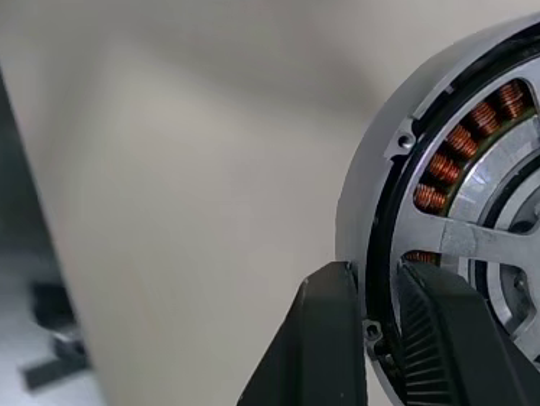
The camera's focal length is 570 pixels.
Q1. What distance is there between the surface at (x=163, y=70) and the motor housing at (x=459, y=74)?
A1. 10.7 centimeters

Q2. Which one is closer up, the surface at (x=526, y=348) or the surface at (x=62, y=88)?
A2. The surface at (x=526, y=348)

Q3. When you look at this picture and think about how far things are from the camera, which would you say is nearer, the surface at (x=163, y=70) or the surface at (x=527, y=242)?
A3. The surface at (x=527, y=242)

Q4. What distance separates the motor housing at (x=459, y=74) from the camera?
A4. 9.3 centimeters

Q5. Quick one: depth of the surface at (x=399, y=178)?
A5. 9.4 centimeters

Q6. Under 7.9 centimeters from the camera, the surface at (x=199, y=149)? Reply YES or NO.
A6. NO

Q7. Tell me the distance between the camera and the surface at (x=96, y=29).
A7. 17.8 centimeters

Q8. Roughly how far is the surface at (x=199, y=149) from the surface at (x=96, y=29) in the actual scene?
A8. 4.9 centimeters

